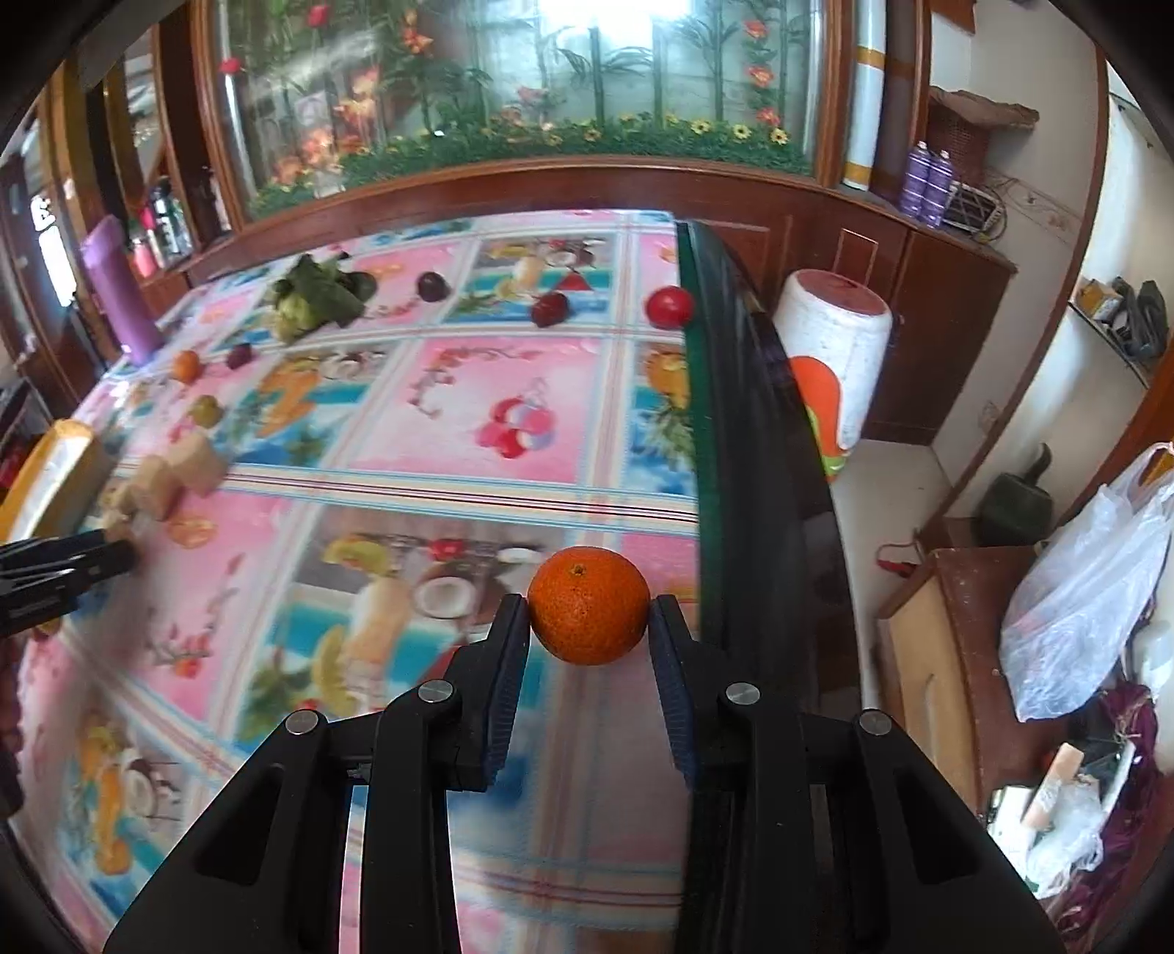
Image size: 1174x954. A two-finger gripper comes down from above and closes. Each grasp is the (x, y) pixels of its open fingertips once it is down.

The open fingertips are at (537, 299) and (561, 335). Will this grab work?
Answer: Yes

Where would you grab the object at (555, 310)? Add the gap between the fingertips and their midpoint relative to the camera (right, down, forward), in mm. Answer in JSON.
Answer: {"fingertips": [[521, 324], [578, 307]], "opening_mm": 43, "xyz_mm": [-23, -120, 293]}

